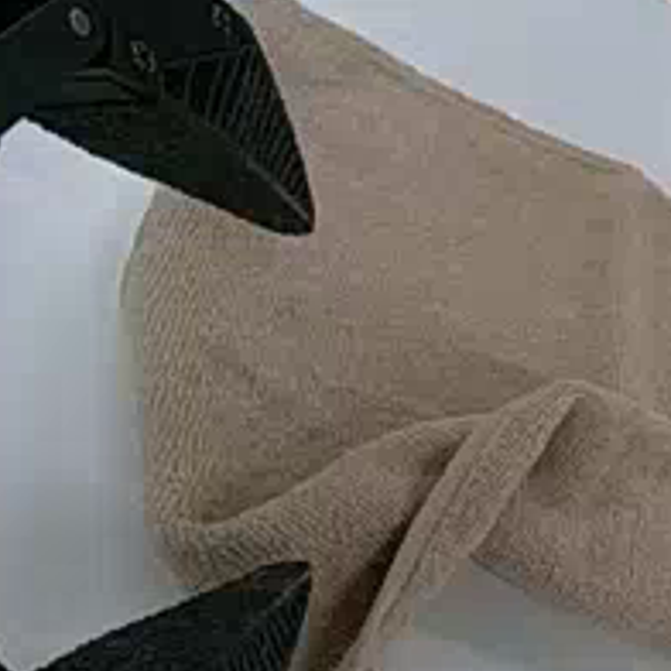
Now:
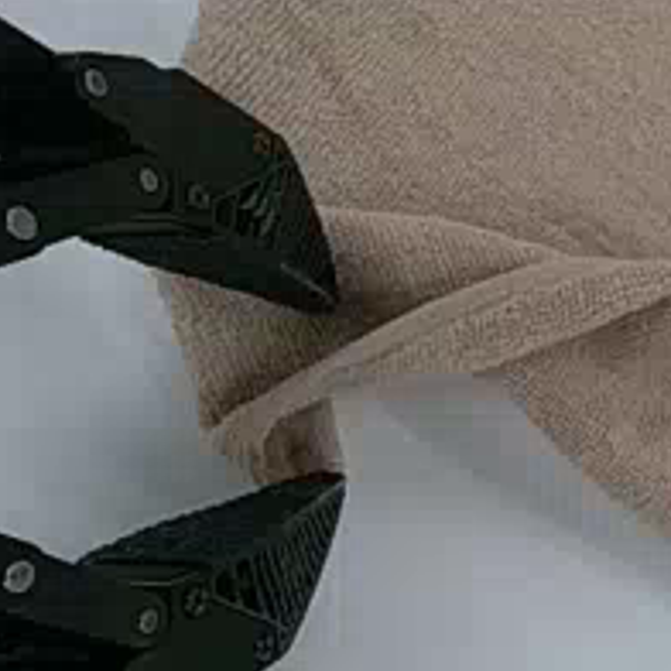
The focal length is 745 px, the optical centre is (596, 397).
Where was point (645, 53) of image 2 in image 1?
[469, 242]
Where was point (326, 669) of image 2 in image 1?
out of view
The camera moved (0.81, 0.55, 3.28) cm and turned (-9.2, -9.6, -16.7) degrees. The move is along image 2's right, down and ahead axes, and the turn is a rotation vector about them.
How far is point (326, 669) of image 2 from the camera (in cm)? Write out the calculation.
Same point in image 1: out of view, so can't triangulate
Depth ≈ 18.8 cm
